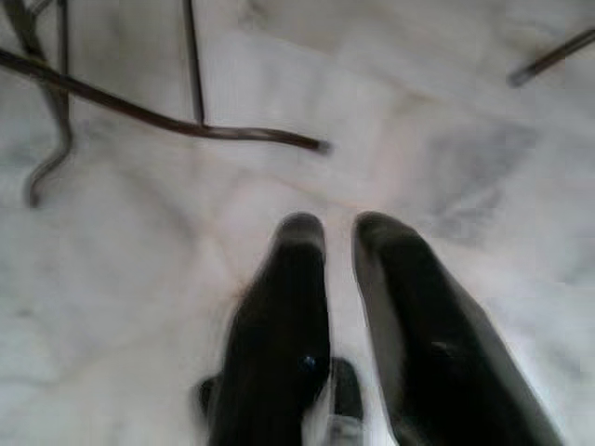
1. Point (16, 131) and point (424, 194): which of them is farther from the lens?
point (16, 131)
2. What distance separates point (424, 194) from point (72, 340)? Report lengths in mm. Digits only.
768
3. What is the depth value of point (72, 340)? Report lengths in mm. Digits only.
781
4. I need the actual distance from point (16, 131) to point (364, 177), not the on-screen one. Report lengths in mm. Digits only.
842
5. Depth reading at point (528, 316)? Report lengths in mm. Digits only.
608
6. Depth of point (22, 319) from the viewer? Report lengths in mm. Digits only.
814
